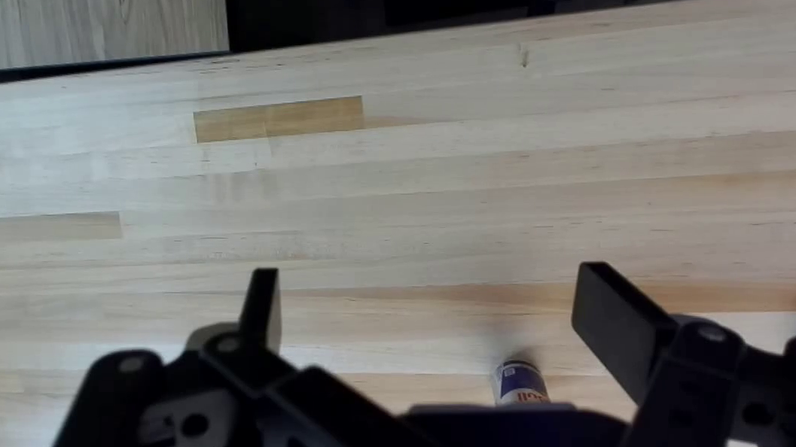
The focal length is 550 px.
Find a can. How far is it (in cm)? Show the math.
Position in the image: (518, 381)
Edges: (493, 381), (543, 379)
Span in the image = sqrt((543 - 493)^2 + (381 - 379)^2) = 50 px
Real span: about 4.8 cm
Depth = focal length * real span / span in the image = 550 * 4.8 / 50 = 52.8 cm
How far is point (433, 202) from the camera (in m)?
0.572
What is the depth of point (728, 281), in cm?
52.7
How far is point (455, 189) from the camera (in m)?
0.565
